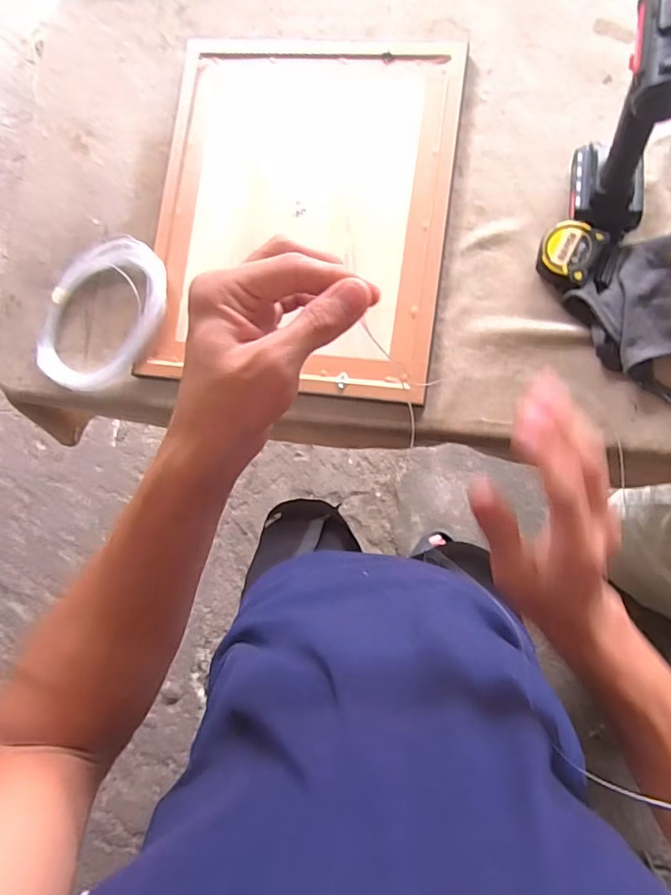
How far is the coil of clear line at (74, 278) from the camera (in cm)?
67.1
